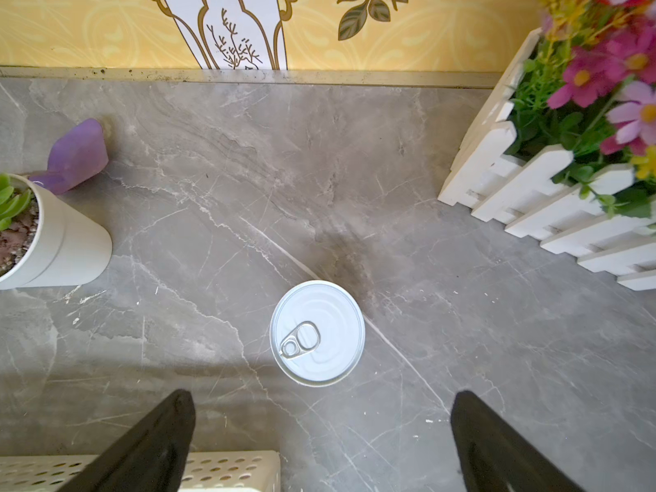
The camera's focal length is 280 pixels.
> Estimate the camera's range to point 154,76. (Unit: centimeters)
Close to 36.3 centimeters.
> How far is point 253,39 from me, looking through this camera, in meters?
Its depth is about 0.336 meters.
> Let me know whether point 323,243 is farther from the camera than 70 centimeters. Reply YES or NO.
NO
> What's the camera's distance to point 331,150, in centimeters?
The camera is 32.7 centimeters from point 331,150.
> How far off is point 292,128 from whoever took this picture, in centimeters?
33.6 centimeters, roughly.
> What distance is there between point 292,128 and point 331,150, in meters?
It comes to 0.056 meters.
